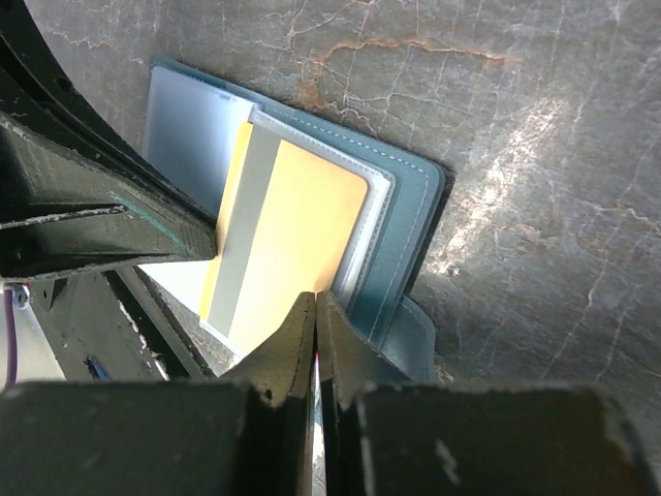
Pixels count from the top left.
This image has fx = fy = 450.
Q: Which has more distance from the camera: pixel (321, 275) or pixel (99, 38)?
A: pixel (99, 38)
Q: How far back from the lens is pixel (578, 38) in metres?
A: 0.102 meters
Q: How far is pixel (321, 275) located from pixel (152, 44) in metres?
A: 0.154 meters
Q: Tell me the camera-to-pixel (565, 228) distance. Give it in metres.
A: 0.108 meters
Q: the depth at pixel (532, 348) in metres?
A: 0.116 meters
